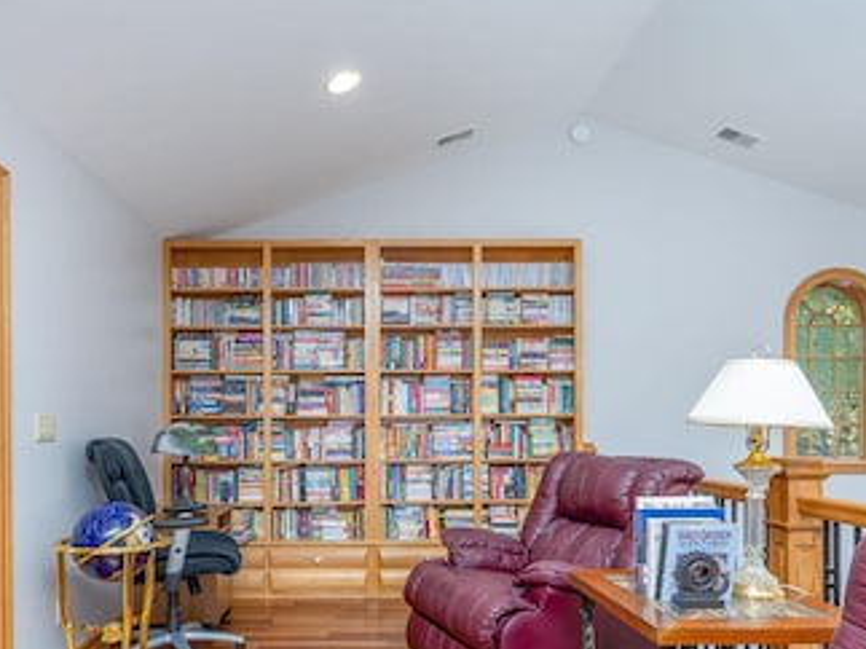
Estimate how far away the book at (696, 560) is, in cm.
244.5
